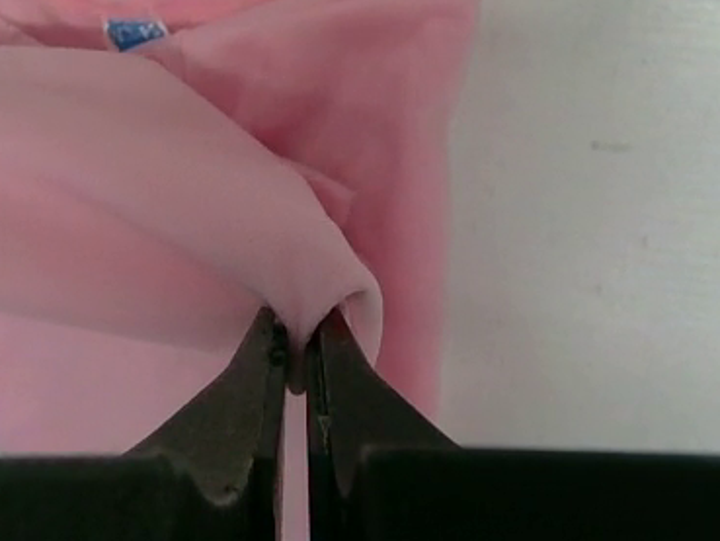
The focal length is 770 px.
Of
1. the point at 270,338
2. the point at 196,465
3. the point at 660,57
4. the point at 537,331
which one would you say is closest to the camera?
the point at 196,465

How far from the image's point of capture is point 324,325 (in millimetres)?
134

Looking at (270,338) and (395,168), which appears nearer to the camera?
(270,338)

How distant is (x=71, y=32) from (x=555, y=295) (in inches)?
7.11

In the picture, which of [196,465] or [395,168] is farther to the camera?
[395,168]

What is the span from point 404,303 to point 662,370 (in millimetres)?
79

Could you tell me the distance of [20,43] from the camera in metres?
0.251

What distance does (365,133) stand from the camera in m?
0.226

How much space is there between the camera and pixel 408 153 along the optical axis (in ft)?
0.743

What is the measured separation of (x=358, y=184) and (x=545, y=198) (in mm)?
55

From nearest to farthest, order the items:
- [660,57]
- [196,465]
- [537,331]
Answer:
[196,465] < [660,57] < [537,331]

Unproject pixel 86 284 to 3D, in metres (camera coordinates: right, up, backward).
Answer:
(-0.064, -0.003, -0.176)

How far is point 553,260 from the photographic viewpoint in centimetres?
23.6

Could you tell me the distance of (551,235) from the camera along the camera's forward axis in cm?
23.3

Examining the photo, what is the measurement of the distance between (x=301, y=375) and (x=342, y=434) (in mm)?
30

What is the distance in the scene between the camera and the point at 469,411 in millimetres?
266

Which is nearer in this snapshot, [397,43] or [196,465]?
[196,465]

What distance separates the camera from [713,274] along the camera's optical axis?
0.224 m

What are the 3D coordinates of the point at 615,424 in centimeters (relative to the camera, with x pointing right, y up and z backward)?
(8.0, -4.8, -25.2)

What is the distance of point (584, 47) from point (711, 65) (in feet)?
0.105

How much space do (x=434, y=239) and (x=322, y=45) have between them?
68 millimetres

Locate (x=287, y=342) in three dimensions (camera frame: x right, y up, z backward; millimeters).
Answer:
(-12, -12, -126)

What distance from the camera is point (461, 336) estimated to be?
0.256 meters
